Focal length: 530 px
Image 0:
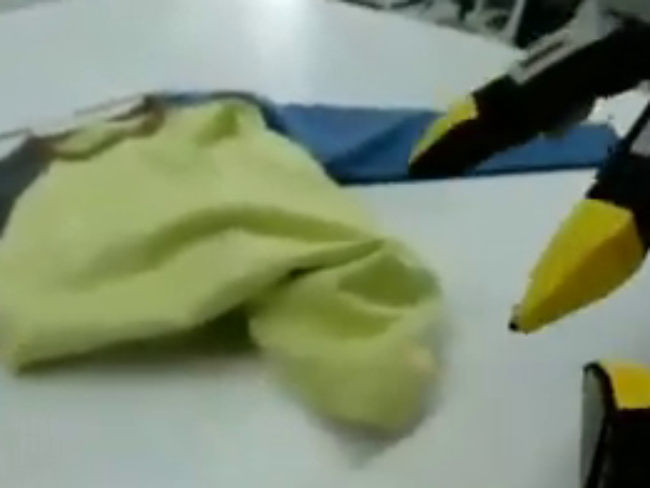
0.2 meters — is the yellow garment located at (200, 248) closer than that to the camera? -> no
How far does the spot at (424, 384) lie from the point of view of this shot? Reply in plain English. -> About 0.218 meters from the camera.
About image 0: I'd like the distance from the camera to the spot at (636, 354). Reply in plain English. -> The depth is 0.246 meters.
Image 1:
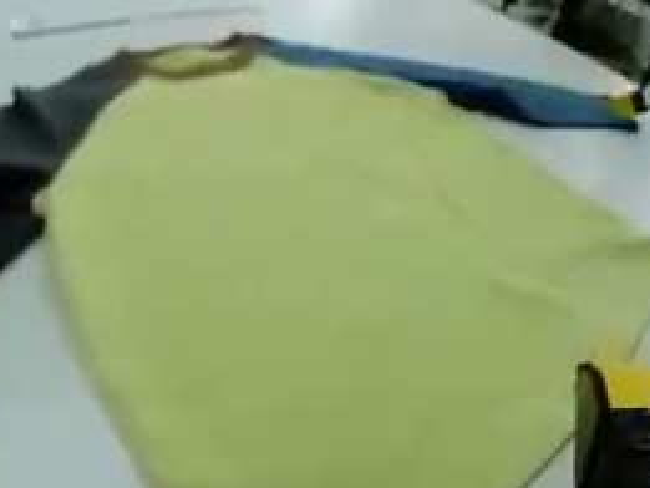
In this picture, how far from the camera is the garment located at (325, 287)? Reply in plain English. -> Close to 0.275 meters.
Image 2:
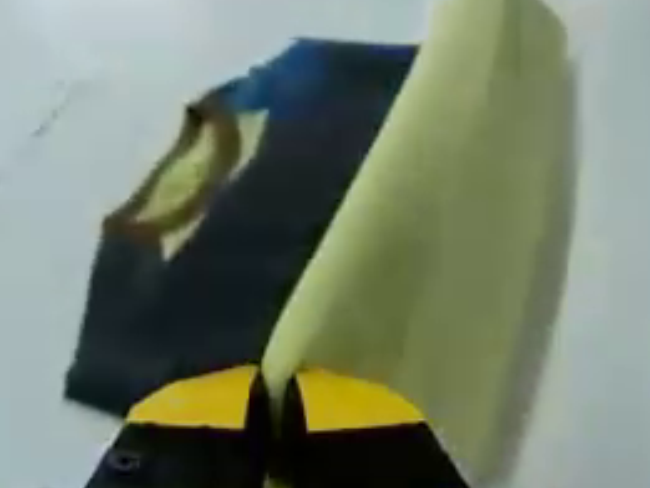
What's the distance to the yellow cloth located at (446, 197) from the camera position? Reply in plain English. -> 0.173 meters or so.
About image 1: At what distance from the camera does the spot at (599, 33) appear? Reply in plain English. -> Roughly 1.917 meters from the viewpoint.
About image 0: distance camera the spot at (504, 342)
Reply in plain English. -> It's roughly 0.258 meters from the lens.
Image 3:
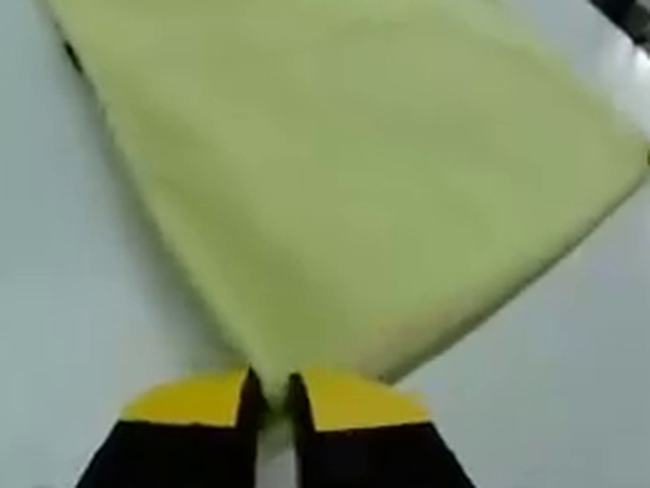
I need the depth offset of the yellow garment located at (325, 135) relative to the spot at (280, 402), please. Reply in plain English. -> It's 0.068 meters farther away.
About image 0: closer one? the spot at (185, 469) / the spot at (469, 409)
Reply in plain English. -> The spot at (185, 469), it seems.
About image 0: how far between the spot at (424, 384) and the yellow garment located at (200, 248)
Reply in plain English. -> roughly 0.125 meters
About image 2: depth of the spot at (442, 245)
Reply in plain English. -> The depth is 0.169 meters.
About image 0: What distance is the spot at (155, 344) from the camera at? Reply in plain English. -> It's about 0.244 meters away.
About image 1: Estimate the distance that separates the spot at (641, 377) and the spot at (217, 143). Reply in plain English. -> approx 0.307 meters
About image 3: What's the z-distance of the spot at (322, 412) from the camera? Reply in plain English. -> Somewhere near 0.100 meters.
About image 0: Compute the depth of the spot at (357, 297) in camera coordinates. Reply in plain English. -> Roughly 0.230 meters from the viewpoint.
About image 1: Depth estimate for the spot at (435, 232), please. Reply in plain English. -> Its depth is about 0.325 meters.
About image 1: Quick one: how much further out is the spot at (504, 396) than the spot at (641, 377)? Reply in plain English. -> About 0.139 meters.
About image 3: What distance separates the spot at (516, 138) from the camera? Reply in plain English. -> About 0.261 meters.
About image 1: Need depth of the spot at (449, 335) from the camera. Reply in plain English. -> Roughly 0.265 meters.
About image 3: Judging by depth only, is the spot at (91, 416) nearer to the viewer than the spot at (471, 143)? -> yes
